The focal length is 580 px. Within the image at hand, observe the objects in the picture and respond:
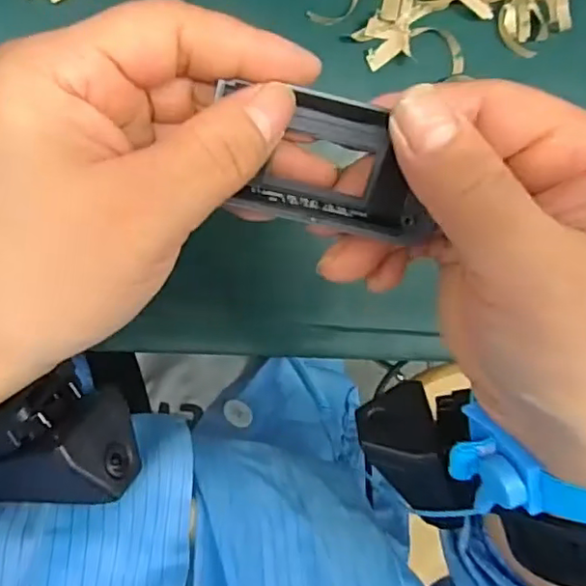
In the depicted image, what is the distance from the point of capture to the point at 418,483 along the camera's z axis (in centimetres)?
27.6

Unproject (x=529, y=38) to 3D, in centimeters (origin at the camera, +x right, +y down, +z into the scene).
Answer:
(14.2, -16.0, 37.8)

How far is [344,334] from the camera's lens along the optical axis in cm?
37.6

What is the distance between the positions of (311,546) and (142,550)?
6.6 cm

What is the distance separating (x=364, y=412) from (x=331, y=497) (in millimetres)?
47

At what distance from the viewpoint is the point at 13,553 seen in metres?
0.19

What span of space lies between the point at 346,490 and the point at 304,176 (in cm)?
16.7

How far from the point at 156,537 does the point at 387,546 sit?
94 millimetres

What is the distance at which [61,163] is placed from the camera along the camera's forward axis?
0.13m

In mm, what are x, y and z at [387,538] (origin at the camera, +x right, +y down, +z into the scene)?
(33, 96, 265)

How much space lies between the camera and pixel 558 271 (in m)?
0.16

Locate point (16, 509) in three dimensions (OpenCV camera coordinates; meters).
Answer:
(-0.101, 0.077, 0.207)

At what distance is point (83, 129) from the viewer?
0.441ft

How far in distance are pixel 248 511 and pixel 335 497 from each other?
0.05 meters

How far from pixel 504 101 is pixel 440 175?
0.122ft

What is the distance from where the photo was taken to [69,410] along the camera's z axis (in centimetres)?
19.9

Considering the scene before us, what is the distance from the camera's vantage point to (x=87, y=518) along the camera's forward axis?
0.20m

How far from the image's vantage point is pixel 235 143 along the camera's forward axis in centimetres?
14.9
